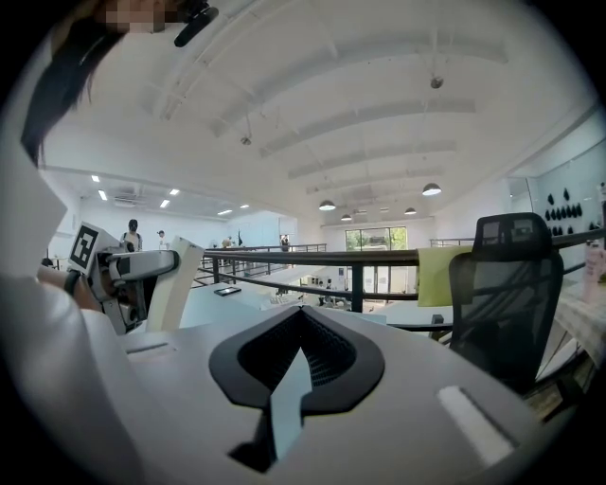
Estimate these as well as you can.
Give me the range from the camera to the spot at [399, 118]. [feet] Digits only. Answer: 7.3
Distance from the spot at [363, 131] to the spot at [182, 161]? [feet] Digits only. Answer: 14.2
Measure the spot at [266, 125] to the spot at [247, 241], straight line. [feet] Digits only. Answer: 12.7
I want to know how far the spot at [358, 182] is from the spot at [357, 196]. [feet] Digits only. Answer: 3.3
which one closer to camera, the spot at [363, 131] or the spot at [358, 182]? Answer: spot at [363, 131]
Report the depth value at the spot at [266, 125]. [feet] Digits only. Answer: 8.8
